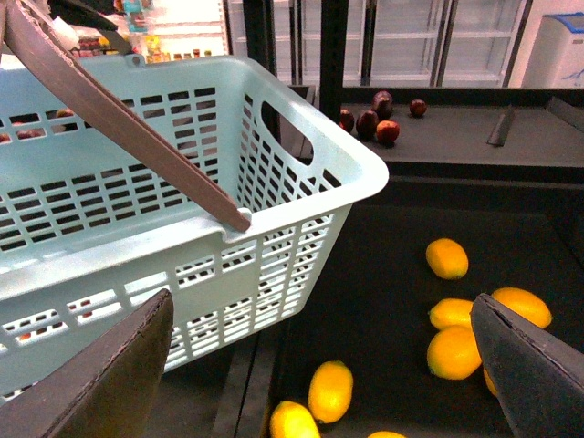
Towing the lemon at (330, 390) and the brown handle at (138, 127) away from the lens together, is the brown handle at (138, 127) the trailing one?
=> yes
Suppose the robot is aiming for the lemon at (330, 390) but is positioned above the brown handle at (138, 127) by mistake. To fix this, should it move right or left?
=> right
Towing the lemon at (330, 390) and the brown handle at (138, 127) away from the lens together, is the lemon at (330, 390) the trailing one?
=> no
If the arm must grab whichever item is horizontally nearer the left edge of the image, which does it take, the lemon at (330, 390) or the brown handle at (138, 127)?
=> the brown handle
